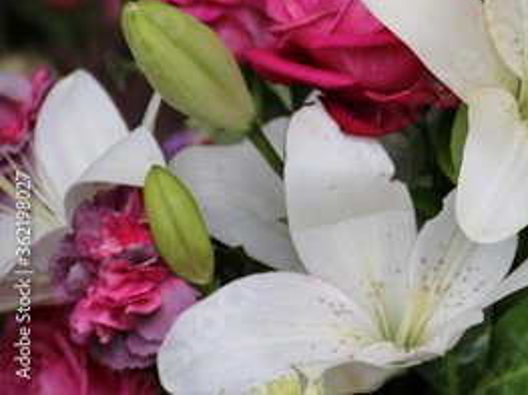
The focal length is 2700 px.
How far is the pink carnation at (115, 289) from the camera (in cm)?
102.1
